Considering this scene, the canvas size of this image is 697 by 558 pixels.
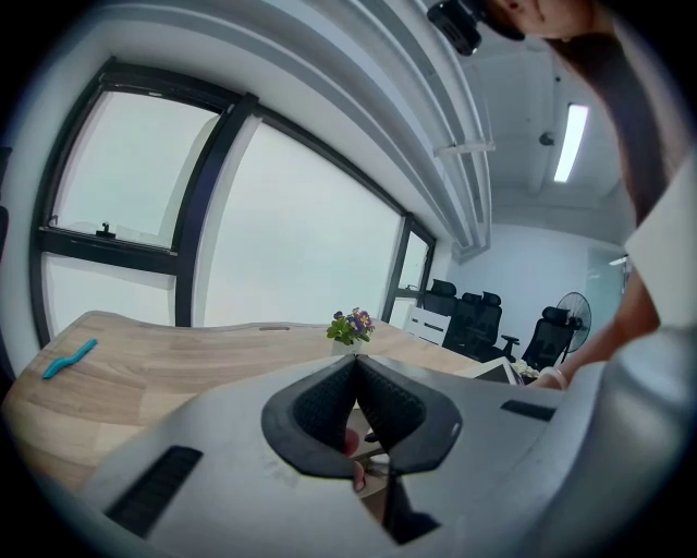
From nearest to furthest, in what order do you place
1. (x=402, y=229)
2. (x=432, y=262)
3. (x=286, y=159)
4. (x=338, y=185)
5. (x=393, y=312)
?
(x=286, y=159) → (x=338, y=185) → (x=402, y=229) → (x=393, y=312) → (x=432, y=262)

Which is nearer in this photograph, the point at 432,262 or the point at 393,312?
the point at 393,312

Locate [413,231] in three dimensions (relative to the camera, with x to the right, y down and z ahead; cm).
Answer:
(73.1, -54.2, 183.0)

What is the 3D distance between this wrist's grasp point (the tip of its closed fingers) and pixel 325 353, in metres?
0.46

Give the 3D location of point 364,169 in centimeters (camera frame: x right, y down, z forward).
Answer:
(9.8, -81.6, 110.6)

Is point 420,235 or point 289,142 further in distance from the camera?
point 420,235

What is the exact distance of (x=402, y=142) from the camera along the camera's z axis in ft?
3.12

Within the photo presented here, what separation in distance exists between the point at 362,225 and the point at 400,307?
1159 mm

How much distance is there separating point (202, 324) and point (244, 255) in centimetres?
43.9

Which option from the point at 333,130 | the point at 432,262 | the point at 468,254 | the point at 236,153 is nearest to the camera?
the point at 236,153

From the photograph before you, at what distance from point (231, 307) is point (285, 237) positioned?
0.51 m

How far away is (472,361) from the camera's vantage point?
647 millimetres

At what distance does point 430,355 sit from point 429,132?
1277mm

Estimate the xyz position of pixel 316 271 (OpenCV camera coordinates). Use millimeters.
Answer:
(-244, -39, 1126)

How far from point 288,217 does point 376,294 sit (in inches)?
44.07

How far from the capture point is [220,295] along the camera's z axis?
0.74 meters

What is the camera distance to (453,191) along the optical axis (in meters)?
1.36

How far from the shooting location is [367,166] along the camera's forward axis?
1.05 m

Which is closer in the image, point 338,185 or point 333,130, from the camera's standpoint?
point 333,130

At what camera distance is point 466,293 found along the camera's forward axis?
2.40 meters

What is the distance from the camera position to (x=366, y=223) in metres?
1.36

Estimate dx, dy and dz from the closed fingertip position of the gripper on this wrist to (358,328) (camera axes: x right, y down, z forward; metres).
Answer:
(0.015, 0.100, 0.369)

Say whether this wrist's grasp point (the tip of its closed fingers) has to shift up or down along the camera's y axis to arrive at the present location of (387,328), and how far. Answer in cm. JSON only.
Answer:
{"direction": "down", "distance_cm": 25.2}

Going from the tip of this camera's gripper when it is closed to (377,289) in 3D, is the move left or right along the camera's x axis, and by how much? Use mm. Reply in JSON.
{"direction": "right", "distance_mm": 257}

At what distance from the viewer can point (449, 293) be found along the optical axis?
66.77 inches

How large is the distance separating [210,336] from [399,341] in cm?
76.8

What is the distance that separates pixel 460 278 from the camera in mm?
2805
